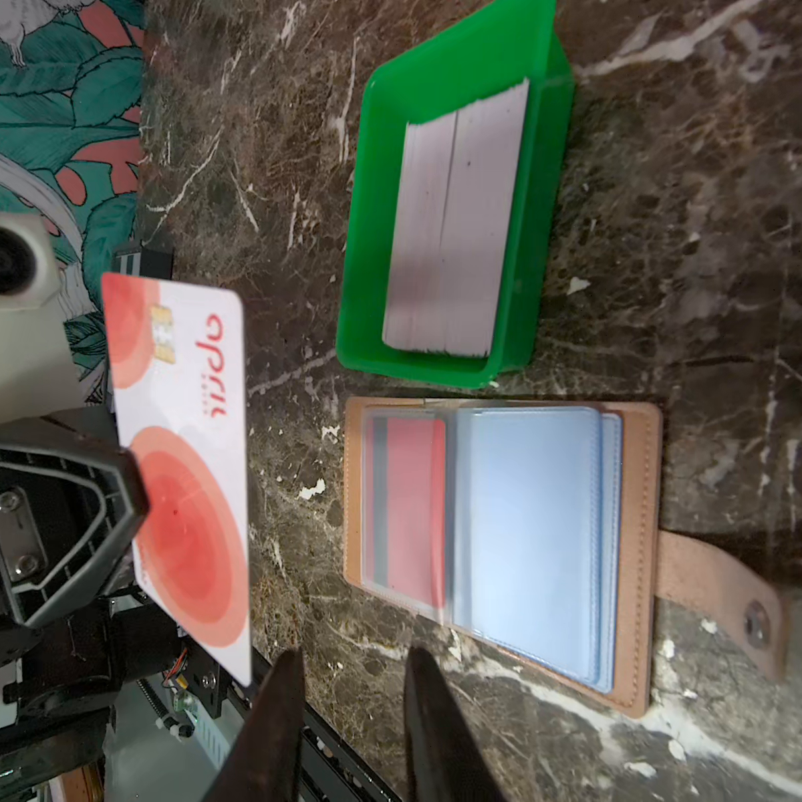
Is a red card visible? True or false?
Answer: true
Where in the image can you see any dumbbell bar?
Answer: No dumbbell bar in view, so I can't say.
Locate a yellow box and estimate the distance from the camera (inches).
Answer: The camera can't see the yellow box from here.
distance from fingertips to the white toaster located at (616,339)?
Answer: I'd need a view that shows the white toaster, and this one doesn't.
